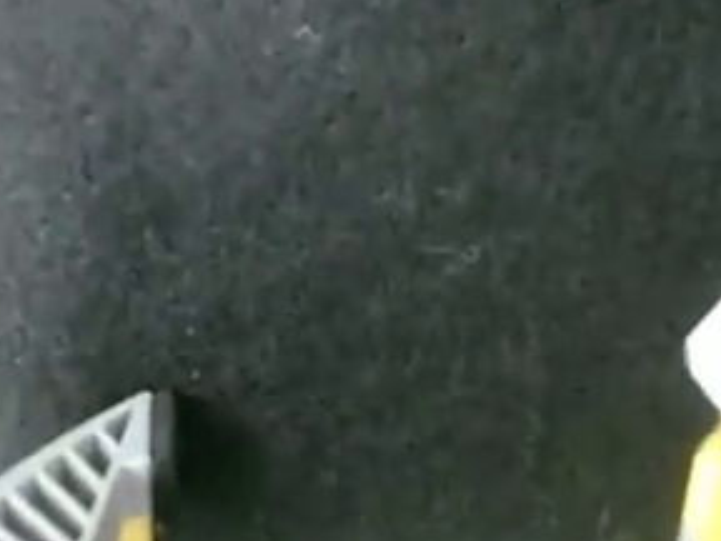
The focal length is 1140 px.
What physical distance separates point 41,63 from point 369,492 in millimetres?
61

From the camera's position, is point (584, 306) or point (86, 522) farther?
point (584, 306)

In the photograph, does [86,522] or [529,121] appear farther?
[529,121]

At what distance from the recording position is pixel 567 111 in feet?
0.409

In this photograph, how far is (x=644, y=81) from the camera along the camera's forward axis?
12.4 cm

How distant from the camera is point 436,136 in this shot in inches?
4.91

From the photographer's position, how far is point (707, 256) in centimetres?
12.8

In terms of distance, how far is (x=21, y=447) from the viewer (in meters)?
0.129

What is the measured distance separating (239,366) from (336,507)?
2.0cm

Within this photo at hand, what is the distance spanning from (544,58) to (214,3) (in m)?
0.036

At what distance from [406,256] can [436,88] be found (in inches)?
0.73

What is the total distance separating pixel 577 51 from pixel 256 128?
0.035m

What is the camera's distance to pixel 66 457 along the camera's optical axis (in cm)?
10.7

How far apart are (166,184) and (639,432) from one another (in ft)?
0.193

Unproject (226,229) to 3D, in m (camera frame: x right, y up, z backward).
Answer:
(-0.015, 0.005, -0.126)

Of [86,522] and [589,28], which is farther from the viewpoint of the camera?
[589,28]

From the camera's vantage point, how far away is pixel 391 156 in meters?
0.125

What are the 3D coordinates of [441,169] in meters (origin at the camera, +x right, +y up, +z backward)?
(0.009, 0.011, -0.125)

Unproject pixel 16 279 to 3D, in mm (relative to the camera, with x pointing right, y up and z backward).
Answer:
(-39, -1, -126)

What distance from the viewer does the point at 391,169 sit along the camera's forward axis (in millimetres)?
125

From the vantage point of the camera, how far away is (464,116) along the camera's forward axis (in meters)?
0.125
